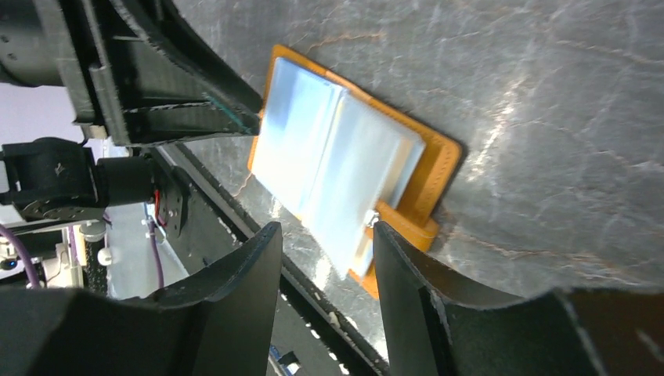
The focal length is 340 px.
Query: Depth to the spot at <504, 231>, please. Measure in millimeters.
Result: roughly 149 mm
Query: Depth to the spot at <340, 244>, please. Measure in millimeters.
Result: roughly 205 mm
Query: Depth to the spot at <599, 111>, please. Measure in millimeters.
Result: roughly 121 mm
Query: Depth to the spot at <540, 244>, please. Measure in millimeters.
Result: roughly 140 mm
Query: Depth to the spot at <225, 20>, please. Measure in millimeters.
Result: roughly 293 mm
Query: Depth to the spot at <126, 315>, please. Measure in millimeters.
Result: roughly 40 mm
